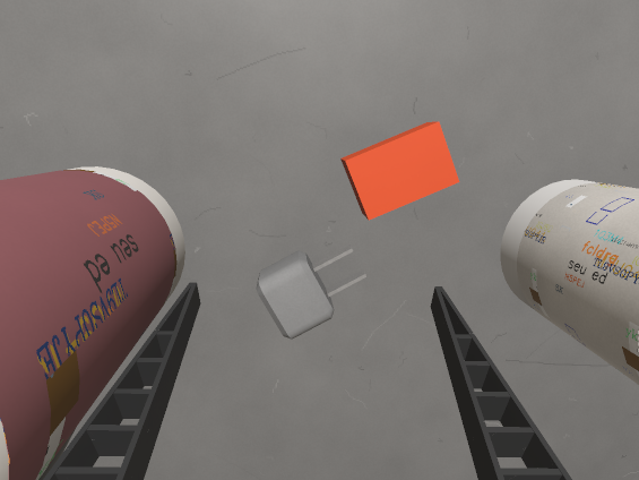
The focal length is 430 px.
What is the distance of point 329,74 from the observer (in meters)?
0.175

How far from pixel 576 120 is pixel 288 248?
140 mm

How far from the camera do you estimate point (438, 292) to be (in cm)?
15.9

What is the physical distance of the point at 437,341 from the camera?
20.8cm

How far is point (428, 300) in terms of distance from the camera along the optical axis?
20.3 centimetres

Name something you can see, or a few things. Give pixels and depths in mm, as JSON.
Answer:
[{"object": "plug", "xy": [301, 291], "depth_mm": 173}, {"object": "block", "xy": [400, 170], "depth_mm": 171}, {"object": "bottle", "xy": [638, 288], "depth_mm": 122}]

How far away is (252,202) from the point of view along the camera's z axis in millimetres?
186

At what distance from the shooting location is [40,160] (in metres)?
0.175

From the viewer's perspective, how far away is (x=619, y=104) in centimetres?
18.7

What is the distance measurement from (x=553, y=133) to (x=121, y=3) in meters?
0.187

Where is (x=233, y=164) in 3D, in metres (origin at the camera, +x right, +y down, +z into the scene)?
(-0.036, -0.032, 0.181)

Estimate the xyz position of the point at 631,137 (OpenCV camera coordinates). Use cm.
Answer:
(14.3, -4.7, 19.1)

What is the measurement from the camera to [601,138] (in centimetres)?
19.0

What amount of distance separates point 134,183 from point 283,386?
0.372 ft
